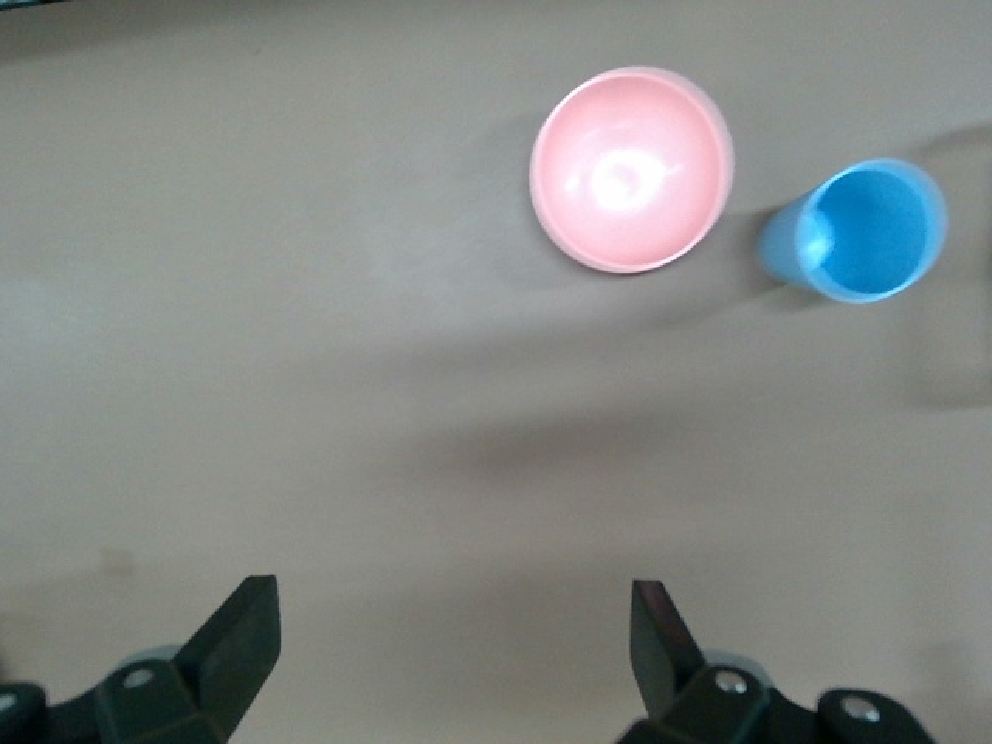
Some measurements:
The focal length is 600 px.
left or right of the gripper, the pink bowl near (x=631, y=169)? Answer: right
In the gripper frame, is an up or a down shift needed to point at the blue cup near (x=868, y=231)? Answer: up
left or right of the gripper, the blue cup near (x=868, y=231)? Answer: right
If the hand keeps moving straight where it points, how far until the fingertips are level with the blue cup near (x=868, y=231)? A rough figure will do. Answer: 0.26 metres
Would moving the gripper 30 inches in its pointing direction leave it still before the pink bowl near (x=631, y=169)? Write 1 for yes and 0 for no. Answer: 0
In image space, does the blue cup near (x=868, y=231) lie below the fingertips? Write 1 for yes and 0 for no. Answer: 0
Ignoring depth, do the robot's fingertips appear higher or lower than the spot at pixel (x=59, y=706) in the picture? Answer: higher
